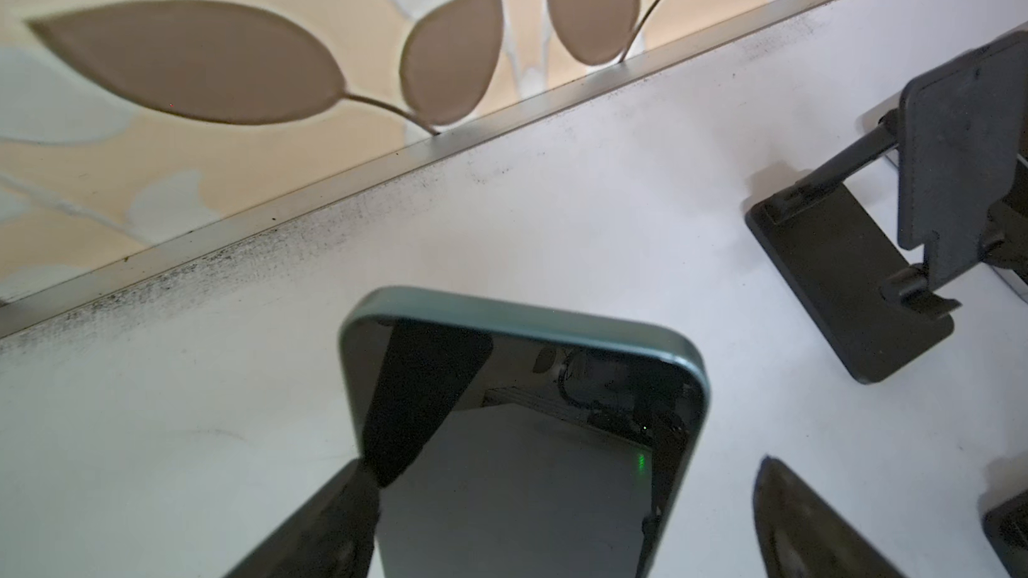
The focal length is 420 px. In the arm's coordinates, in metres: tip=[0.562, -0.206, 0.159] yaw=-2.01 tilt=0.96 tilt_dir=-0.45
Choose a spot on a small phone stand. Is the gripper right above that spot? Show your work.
Small phone stand: pixel (969, 97)
Going straight down, the gripper lands at: (557, 485)
Offset right in the picture: about 0.160 m
Offset up in the picture: about 0.125 m
Picture right, in the arm's axes = (cos(yaw), sin(yaw)) = (cos(-2.01), sin(-2.01)) = (-0.425, -0.905)
Picture up, in the arm's axes = (-sin(yaw), cos(yaw)) = (0.905, -0.425)
Move = offset right * picture right + offset up * picture up = 0.160 * (-0.425, -0.905) + 0.125 * (0.905, -0.425) = (0.045, -0.198) m
New position = tip + move = (0.562, -0.206) + (0.045, -0.198) = (0.607, -0.404) m
Distance to move = sqrt(0.045^2 + (-0.198)^2) = 0.203 m
Lined up (within 0.02 m)? 0.203 >= 0.02, so no
